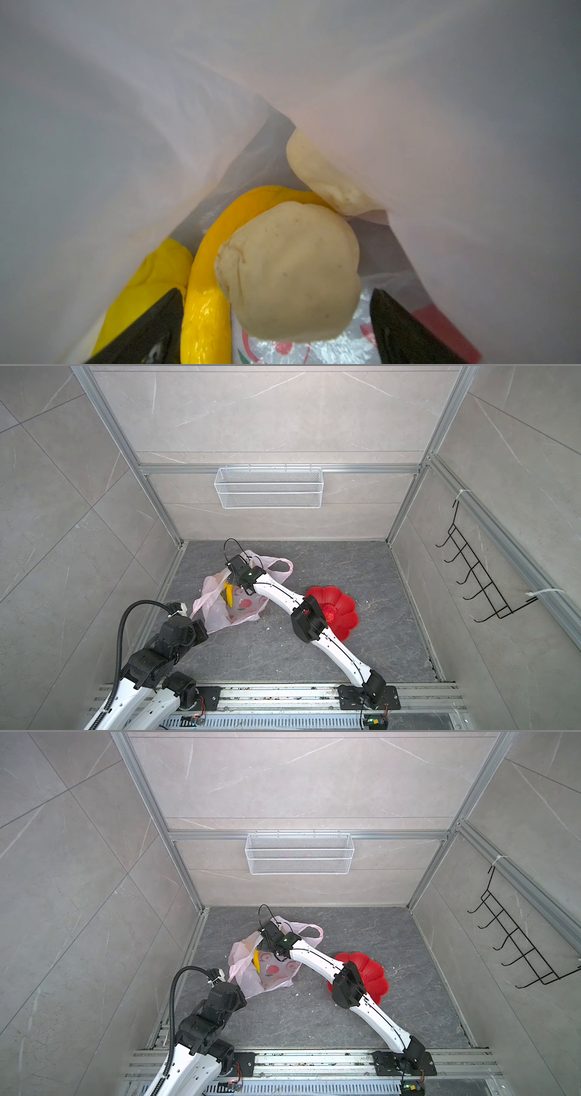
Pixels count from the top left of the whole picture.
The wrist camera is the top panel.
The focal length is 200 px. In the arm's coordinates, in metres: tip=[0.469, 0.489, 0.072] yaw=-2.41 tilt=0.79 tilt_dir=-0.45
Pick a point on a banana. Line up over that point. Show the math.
Banana: pixel (204, 284)
Going straight down, the gripper lands at: (276, 297)
Error right in the picture ~ -0.062 m
Error up in the picture ~ -0.003 m
Picture right, in the arm's axes = (cos(yaw), sin(yaw)) = (cos(-2.41), sin(-2.41)) = (-0.744, -0.668)
Picture up, in the arm's axes = (-sin(yaw), cos(yaw)) = (0.668, -0.744)
Move = error right * picture right + error up * picture up = -0.062 * (-0.744, -0.668) + (-0.003) * (0.668, -0.744) = (0.044, 0.044) m
New position = tip + move = (0.469, 0.489) + (0.044, 0.044) = (0.513, 0.533) m
Length of the move = sqrt(0.044**2 + 0.044**2) = 0.062 m
Lined up to begin with (within 0.02 m)? 0.062 >= 0.02, so no
